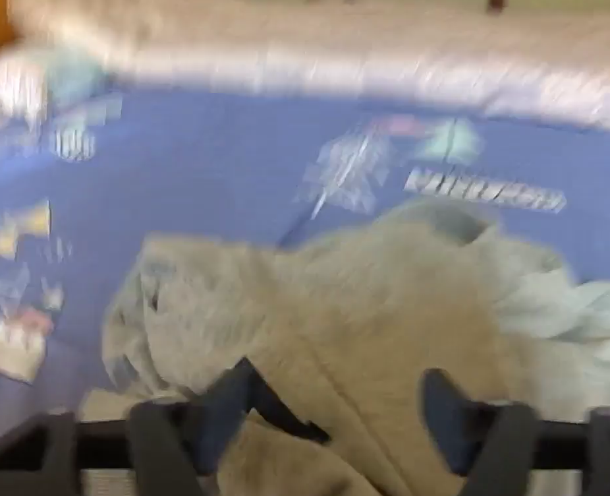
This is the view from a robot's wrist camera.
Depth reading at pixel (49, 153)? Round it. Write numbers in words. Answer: Sixty-five centimetres.
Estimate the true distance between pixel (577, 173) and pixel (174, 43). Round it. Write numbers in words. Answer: Eighty-five centimetres.
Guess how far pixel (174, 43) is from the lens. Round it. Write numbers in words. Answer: Ninety-nine centimetres.
